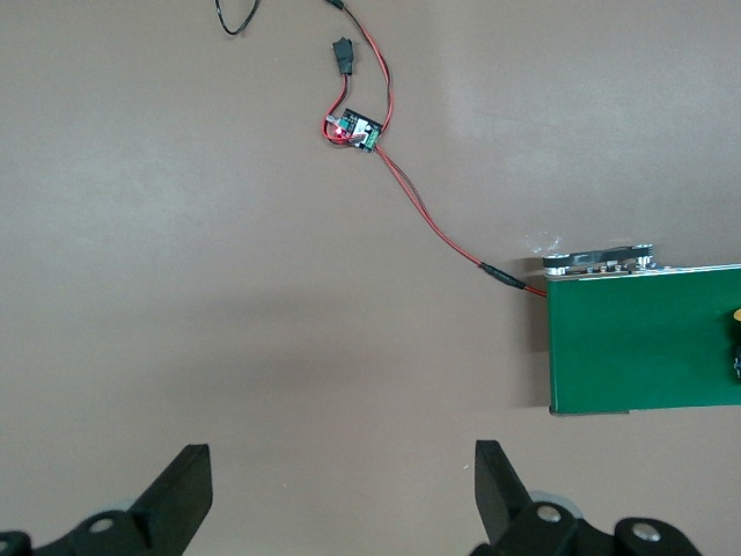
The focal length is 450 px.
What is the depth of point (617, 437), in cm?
56.3
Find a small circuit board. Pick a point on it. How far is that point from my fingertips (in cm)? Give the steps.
Where the fingertips would meet: at (345, 452), depth ≈ 16.4 cm
Small circuit board: at (361, 127), depth ≈ 52.2 cm
Forward = object depth − fingertip depth = 52.2 − 16.4 = 35.8 cm
Right of the fingertips ≈ -0.4 cm
Down from the fingertips ≈ -24.3 cm
Distance = √(forward² + right² + down²) = √(35.8² + (-0.4)² + (-24.3)²) = 43.3 cm
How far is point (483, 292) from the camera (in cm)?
55.0
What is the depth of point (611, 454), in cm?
56.7
